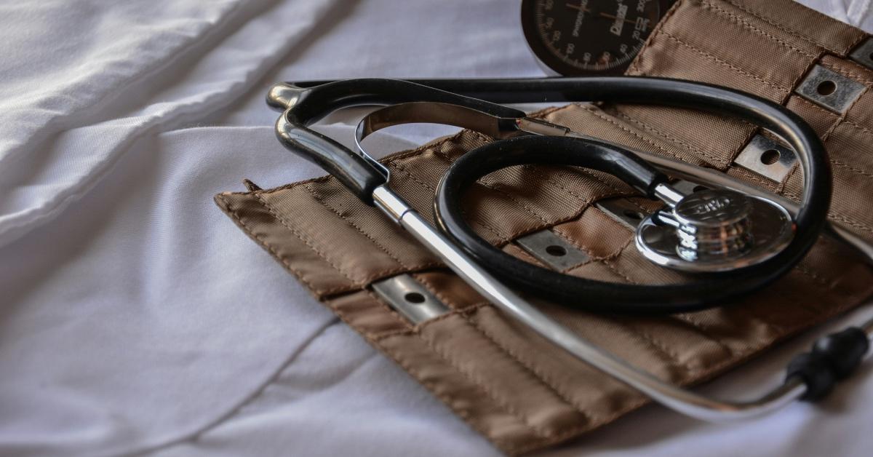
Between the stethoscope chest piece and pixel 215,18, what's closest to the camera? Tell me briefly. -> Looks like the stethoscope chest piece.
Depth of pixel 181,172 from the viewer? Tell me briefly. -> I'd say 464 mm.
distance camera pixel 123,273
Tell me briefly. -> About 420 mm.
